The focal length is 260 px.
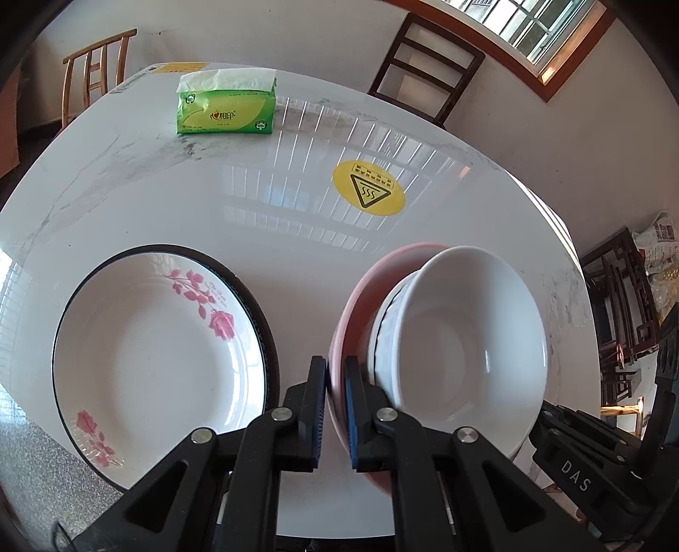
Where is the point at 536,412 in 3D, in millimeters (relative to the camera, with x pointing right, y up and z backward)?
(119, -70, -107)

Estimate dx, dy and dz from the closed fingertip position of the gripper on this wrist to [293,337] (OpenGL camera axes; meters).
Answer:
(-0.033, -0.001, -0.079)

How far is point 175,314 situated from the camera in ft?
0.557

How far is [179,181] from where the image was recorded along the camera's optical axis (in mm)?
233

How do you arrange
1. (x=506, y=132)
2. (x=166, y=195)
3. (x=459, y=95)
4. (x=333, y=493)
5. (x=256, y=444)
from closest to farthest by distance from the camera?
1. (x=256, y=444)
2. (x=333, y=493)
3. (x=166, y=195)
4. (x=459, y=95)
5. (x=506, y=132)

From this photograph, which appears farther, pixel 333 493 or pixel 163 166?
pixel 163 166

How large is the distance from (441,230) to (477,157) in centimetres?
33.8

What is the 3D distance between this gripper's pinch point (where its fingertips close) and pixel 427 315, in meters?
0.065

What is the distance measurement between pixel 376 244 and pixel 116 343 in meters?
0.266

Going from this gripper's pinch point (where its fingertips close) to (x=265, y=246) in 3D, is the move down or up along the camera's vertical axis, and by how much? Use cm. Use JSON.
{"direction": "up", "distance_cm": 7.9}

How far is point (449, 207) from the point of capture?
347 mm

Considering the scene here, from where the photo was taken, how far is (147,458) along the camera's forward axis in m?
0.122

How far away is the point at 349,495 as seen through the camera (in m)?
0.168

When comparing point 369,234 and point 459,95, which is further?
point 459,95

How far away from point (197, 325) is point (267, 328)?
55 millimetres

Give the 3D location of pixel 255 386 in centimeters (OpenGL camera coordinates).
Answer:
(-5.0, -5.8, -15.0)

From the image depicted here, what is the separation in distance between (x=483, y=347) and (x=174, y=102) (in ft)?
1.747

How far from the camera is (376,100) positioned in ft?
1.451

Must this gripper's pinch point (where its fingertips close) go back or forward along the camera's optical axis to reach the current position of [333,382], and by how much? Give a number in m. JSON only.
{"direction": "back", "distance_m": 0.025}

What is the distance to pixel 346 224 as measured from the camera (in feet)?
0.891

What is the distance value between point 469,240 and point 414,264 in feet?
0.825

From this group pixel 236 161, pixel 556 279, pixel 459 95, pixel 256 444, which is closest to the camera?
pixel 256 444

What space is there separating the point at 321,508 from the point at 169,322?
0.190 m

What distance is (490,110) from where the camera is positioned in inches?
30.92

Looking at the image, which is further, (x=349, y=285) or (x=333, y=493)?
(x=349, y=285)

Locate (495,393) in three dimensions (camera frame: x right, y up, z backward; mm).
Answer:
(106, -66, -139)

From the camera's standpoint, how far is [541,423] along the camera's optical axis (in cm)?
10.0
